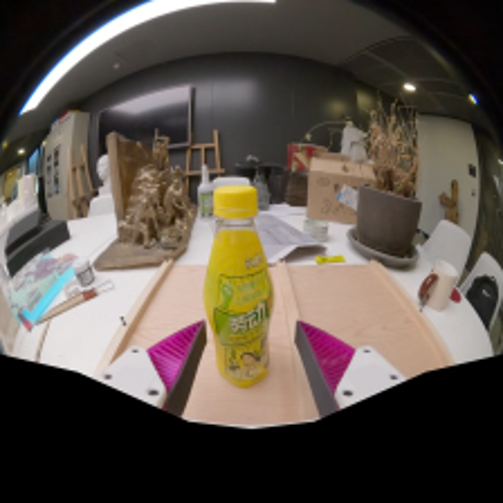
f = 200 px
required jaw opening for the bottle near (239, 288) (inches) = 2.0
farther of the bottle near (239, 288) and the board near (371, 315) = board
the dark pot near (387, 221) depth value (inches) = 17.1
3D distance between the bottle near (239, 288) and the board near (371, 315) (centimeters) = 30.3
